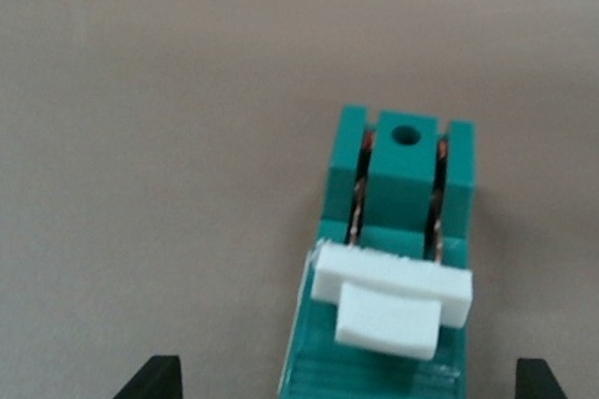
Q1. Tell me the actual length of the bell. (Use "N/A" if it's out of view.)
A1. N/A

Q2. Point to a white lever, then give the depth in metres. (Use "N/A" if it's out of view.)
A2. (392, 300), 0.132 meters

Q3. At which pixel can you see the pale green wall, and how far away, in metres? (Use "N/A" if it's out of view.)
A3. N/A

